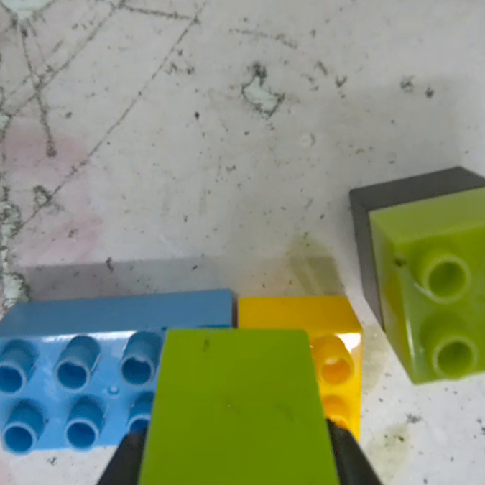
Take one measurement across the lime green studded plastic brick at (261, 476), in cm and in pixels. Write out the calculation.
True size ≈ 3.3 cm
Edge pixels: (139, 476), (337, 476)
Size in pixels = 337 − 139 = 198 px
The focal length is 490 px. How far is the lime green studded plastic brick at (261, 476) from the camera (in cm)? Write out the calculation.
Distance = focal length × true size ÷ size in pixels = 490 × 3.3 ÷ 198 = 8.2 cm
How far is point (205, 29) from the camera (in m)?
0.125
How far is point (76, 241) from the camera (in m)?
0.137
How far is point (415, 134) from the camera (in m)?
0.131
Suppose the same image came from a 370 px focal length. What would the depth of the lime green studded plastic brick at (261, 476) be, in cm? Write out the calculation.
Distance = focal length × true size ÷ size in pixels = 370 × 3.3 ÷ 198 = 6.2 cm
